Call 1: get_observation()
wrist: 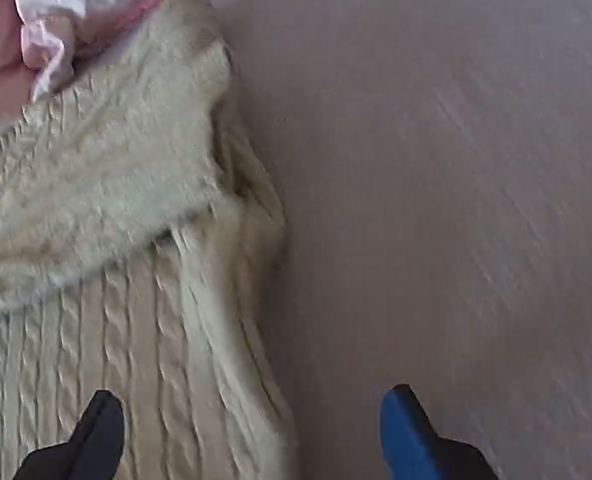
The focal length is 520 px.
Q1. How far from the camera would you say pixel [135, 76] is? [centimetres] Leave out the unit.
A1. 29.9

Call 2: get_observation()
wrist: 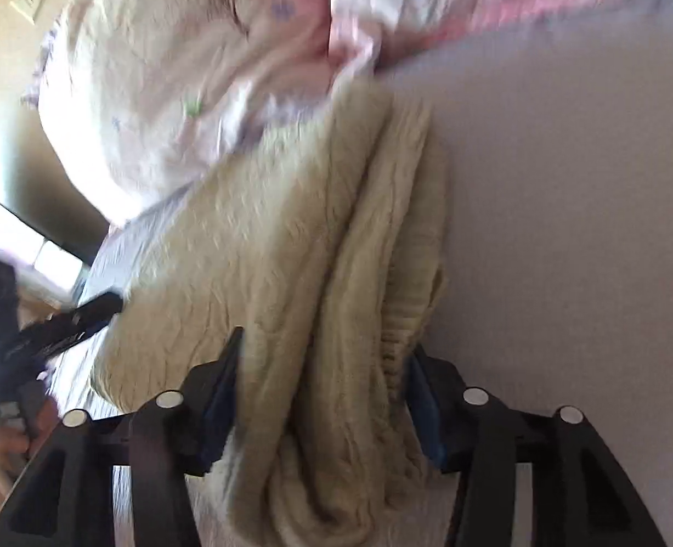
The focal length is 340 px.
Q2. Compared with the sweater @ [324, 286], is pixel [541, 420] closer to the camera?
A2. Yes.

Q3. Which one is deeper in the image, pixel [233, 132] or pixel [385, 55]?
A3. pixel [233, 132]

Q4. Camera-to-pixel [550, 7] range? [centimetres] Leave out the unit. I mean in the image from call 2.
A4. 15.6

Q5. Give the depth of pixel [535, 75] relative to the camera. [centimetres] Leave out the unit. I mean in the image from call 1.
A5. 17.6

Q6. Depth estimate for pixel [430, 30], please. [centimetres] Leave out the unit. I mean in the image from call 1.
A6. 21.4

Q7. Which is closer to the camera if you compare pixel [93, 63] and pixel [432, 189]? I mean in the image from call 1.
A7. pixel [432, 189]

